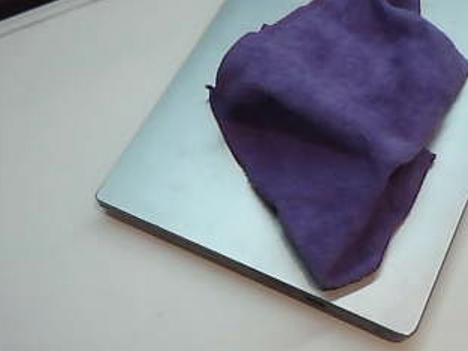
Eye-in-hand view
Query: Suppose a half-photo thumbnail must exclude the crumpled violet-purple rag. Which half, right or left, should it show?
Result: left
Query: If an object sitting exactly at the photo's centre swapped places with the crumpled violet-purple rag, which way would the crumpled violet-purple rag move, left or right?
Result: left
